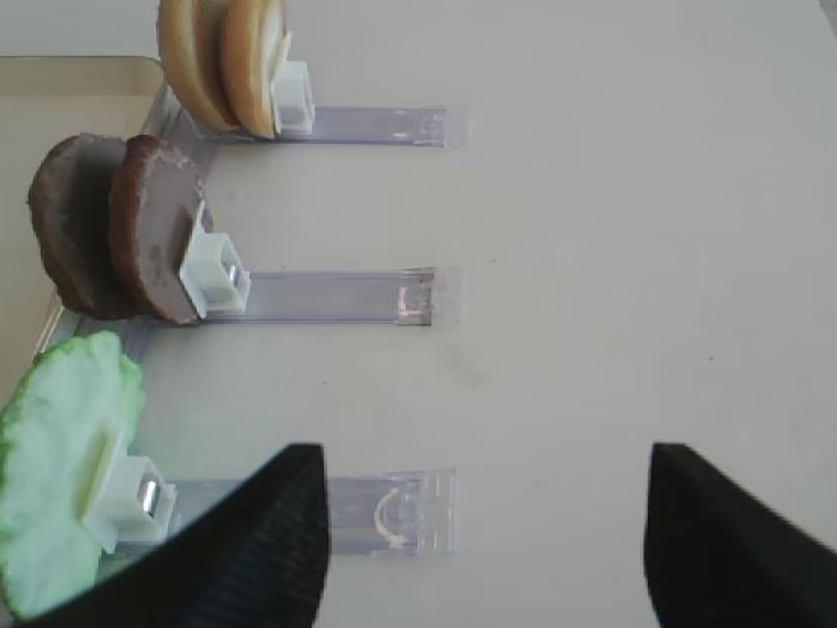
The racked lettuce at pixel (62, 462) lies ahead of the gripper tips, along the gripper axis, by 5 in.
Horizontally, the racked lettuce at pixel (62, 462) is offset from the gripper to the left.
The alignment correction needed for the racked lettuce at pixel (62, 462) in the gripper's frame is 6 in left and 3 in down.
